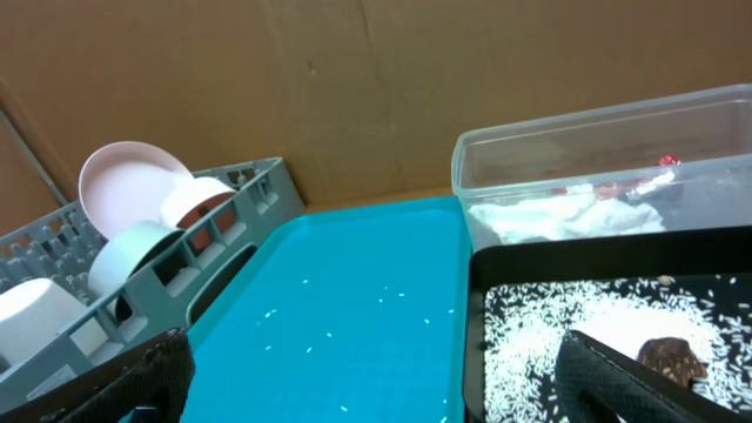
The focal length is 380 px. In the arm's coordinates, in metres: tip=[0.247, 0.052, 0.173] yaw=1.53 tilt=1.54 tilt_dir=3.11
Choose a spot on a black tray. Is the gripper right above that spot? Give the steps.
Black tray: at (706, 252)
Going straight down, the gripper lands: below the picture
Error right in the picture ~ 0.244 m
Error up in the picture ~ 0.197 m
Picture right, in the arm's axes = (cos(yaw), sin(yaw)) = (cos(1.53), sin(1.53)) = (0.041, 0.999)
Picture up, in the arm's axes = (-sin(yaw), cos(yaw)) = (-0.999, 0.041)
Move = error right * picture right + error up * picture up = 0.244 * (0.041, 0.999) + 0.197 * (-0.999, 0.041) = (-0.187, 0.252) m
Target = tip + move = (0.247, 0.052) + (-0.187, 0.252) = (0.060, 0.304) m
Distance to move = sqrt((-0.187)**2 + 0.252**2) = 0.314 m
Lined up (within 0.02 m)? 0.314 >= 0.02, so no
